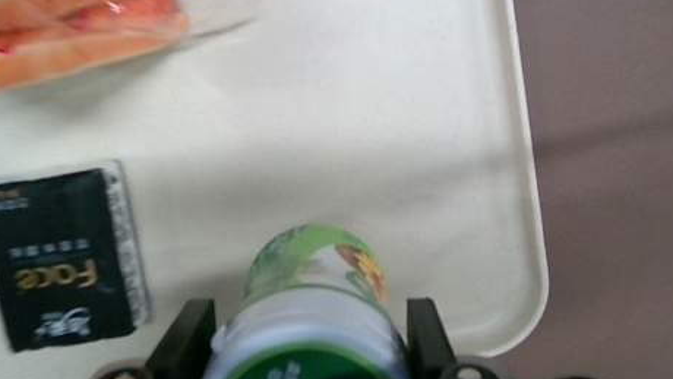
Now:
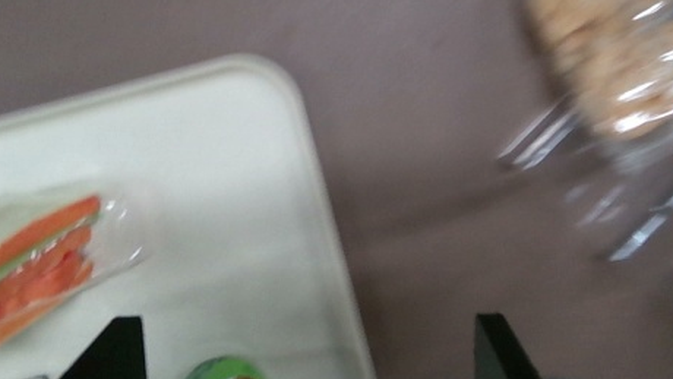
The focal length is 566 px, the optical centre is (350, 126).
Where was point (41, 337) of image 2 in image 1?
[114, 110]
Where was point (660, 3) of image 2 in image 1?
out of view
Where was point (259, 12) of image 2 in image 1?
out of view
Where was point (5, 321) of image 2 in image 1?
[92, 38]
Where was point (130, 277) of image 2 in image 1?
[236, 40]
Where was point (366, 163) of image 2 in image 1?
out of view
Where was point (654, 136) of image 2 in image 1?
out of view
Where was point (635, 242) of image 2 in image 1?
out of view
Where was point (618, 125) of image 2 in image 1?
out of view
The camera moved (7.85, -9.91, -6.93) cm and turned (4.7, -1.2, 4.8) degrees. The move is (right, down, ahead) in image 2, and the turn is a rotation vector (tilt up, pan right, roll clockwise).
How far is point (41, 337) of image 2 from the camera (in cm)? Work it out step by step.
Match in image 1: (114, 110)
Lens distortion: small
With the camera's turn undone = (114, 110) rotated by (-4.7, 1.2, -4.8) degrees = (129, 176)
Disparity in y = 176 - 337 = -161 px
Pixels from centre = 176 - 126 = 50 px
Depth = (focal length * move down - pixels from centre * move ahead) / disparity = (566 * (-9.91) - 50 * (-6.93)) / (-161) = (-5609.06 - (-346.5)) / (-161) = -5262.56 / (-161) = 32.7 cm
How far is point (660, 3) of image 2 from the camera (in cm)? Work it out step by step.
Match in image 1: out of view, so can't triangulate
Depth ~ 28.1 cm
